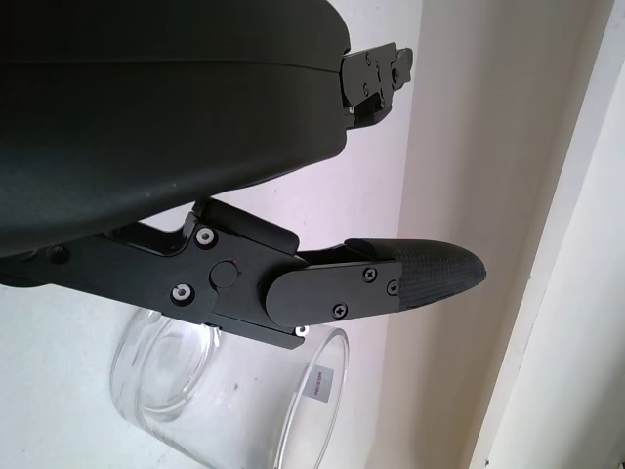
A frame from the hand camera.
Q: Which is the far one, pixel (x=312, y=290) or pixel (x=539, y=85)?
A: Pixel (x=539, y=85).
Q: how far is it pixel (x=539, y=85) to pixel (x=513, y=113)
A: 4.1 cm.
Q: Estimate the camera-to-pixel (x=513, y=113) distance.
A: 48.1 cm.
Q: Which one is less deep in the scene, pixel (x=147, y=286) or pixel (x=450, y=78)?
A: Pixel (x=147, y=286).
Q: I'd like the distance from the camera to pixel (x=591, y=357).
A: 56.3 cm.
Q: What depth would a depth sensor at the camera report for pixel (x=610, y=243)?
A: 49.4 cm.
